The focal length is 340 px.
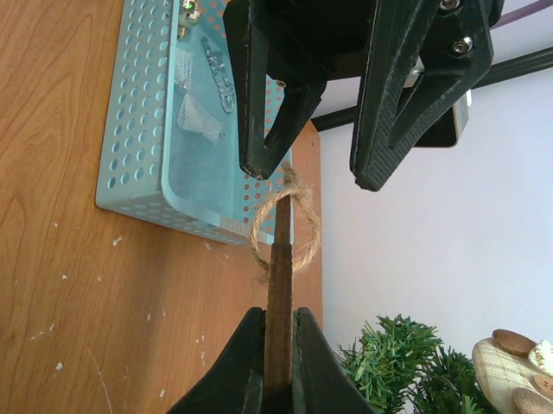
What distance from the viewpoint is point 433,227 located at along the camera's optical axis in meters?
0.669

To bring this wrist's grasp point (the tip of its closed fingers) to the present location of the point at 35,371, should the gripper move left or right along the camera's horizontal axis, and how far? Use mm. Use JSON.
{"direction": "left", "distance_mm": 152}

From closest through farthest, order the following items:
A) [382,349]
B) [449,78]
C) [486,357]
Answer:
[449,78]
[486,357]
[382,349]

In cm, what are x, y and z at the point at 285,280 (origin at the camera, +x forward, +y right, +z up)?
(8.4, 0.2, -1.9)

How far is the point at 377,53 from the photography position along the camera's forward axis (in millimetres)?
104

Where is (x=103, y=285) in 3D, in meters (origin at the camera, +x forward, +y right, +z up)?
(0.260, -0.134, -0.062)

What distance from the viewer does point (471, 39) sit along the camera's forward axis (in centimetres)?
12.2

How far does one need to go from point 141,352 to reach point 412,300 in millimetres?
515

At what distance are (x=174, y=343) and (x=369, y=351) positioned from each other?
17.8 centimetres

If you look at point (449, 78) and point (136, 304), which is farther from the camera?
point (136, 304)

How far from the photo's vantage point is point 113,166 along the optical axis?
260 millimetres

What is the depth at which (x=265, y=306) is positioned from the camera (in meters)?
0.478

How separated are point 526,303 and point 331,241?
14.38 inches

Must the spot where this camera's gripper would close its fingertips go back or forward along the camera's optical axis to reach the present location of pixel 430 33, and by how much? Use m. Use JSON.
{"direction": "forward", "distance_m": 0.025}

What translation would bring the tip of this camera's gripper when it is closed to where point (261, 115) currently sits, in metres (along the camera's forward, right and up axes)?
(0.056, -0.008, 0.073)

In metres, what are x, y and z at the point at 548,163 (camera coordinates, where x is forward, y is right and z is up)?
(0.618, 0.503, 0.078)

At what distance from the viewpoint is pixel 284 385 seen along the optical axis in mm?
67

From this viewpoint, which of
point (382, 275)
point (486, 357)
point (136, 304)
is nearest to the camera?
point (486, 357)

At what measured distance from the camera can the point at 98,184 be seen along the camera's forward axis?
10.32 inches

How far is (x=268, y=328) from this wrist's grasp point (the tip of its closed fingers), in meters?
0.021

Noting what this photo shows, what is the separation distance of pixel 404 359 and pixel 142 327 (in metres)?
0.217

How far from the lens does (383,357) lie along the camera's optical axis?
261 millimetres

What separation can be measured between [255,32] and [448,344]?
0.619 meters

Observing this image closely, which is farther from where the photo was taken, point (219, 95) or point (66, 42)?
point (219, 95)

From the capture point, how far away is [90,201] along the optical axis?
0.262 metres

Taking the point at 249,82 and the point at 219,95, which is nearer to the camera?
the point at 249,82

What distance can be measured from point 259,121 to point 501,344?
0.213 meters
